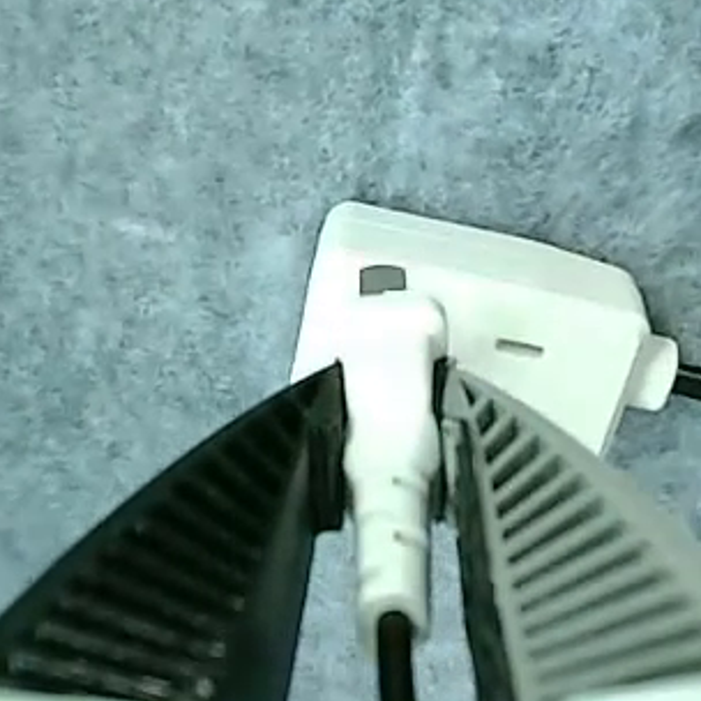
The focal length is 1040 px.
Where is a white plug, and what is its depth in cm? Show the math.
Location: (390, 344)
Edge pixels: (344, 469), (434, 473)
Apparent size = √((434 − 344)² + (473 − 469)²) = 90 px
Actual size ≈ 1.1 cm
Distance = focal length × actual size / apparent size = 1040 × 1.1 / 90 = 12.7 cm
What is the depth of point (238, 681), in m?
0.085
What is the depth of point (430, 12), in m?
0.150
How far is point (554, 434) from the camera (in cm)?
11.8
